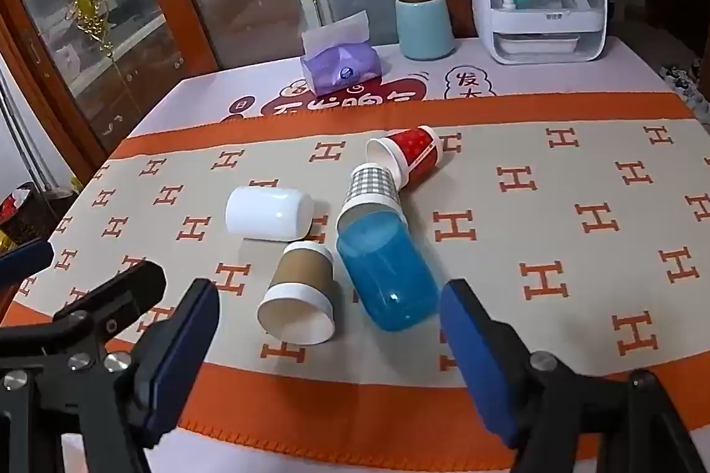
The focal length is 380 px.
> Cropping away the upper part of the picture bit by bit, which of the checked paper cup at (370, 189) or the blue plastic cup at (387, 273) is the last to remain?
the blue plastic cup
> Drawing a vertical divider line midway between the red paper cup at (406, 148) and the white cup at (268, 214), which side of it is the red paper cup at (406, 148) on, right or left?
right
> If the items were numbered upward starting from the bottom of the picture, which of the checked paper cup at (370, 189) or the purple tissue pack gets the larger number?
the purple tissue pack
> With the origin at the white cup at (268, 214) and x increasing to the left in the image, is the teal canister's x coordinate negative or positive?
negative
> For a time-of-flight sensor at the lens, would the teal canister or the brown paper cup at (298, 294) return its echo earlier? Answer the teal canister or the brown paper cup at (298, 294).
the brown paper cup
